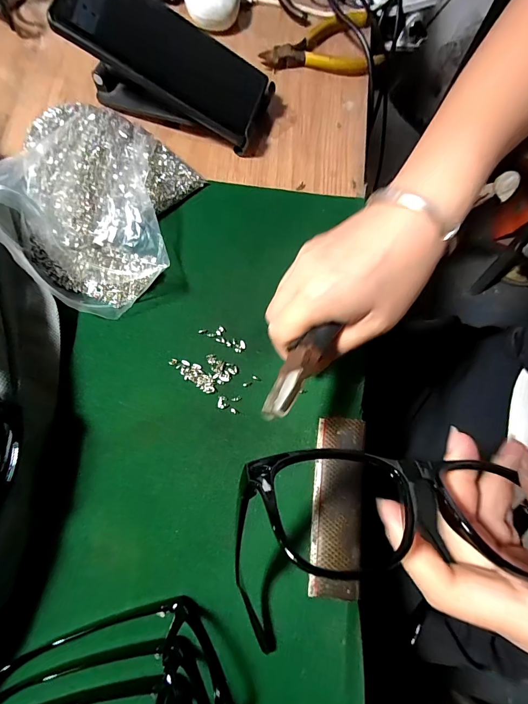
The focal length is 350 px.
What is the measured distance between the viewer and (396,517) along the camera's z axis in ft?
0.488

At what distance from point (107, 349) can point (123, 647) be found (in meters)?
0.202

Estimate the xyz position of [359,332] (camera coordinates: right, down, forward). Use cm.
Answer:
(5.6, -1.0, 21.1)

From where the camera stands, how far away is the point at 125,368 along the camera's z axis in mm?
266

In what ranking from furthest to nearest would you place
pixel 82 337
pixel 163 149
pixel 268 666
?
pixel 163 149 > pixel 82 337 > pixel 268 666

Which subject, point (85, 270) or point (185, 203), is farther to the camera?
point (185, 203)

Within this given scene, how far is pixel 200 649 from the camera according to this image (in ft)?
0.669

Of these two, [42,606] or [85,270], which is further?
[85,270]

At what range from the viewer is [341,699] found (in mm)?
195

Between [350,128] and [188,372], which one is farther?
[350,128]

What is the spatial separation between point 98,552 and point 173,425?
9.7cm

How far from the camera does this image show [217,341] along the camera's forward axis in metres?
0.276

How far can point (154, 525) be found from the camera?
22.9cm

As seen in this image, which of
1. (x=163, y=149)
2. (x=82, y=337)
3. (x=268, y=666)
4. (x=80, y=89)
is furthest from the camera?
(x=80, y=89)

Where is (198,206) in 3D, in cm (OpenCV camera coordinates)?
(-5.8, -12.4, 31.7)

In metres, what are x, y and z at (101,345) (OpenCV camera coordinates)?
(-0.128, -0.004, 0.272)

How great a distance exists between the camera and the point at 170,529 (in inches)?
9.03

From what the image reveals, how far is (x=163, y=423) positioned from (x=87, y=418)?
0.184ft

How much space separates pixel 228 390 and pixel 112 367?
0.300ft

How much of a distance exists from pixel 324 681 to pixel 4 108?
1.749ft

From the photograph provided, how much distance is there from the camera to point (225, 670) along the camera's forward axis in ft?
0.656

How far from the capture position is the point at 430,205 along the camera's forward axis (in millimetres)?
188

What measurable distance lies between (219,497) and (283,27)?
1.583 feet
